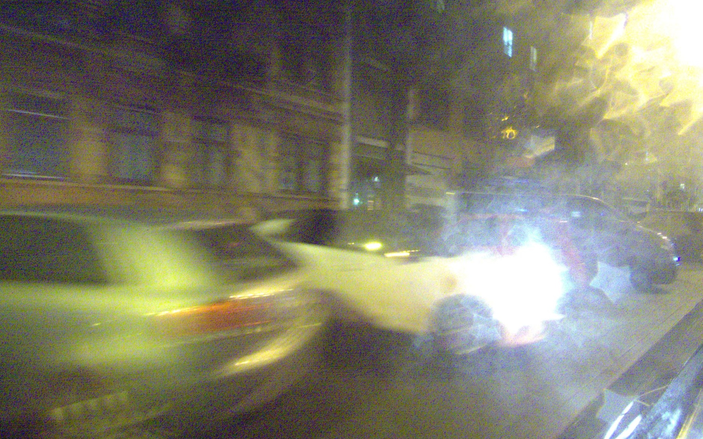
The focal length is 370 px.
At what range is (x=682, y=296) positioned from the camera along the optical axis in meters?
7.11

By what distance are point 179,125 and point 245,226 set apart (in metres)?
8.95

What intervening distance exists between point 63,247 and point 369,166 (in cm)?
1289

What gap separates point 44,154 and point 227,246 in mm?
14138

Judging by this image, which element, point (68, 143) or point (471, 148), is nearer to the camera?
point (68, 143)

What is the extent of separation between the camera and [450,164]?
755 inches

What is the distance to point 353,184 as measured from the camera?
48.1ft

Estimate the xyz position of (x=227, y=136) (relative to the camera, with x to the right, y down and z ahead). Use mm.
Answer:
(-3848, -2470, 11441)

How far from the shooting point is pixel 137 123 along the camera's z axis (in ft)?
40.1

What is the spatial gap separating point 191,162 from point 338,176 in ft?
20.0

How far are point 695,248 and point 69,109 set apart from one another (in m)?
20.0

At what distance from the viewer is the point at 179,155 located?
10.4 m

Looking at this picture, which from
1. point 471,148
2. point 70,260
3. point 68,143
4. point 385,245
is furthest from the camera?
point 471,148

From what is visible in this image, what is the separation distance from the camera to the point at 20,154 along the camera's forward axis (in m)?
12.2

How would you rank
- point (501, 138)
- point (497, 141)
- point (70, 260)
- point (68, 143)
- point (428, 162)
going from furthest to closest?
point (501, 138) > point (497, 141) > point (428, 162) > point (68, 143) > point (70, 260)

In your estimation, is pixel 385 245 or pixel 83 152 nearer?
pixel 385 245

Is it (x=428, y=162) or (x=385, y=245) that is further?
(x=428, y=162)

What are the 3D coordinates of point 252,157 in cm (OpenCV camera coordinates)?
(-315, -190, 1186)

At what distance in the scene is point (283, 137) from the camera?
1432 cm

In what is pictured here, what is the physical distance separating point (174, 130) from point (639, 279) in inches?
459

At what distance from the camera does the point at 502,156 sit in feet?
73.7

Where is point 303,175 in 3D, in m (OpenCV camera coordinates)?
(-1.74, -1.54, 13.35)

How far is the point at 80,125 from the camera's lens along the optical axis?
351 inches
